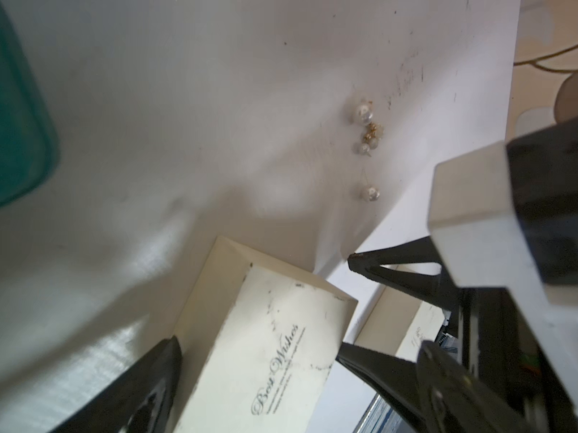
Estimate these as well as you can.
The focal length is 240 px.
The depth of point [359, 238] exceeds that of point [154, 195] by 9.1 centimetres.
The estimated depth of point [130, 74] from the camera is 7.8 centimetres.
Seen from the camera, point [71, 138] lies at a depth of 7.4 centimetres.
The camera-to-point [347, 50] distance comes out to 12.9 centimetres.
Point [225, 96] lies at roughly 9.6 centimetres from the camera.
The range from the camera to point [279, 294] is 9.8 centimetres.
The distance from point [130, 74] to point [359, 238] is 15.9 centimetres.
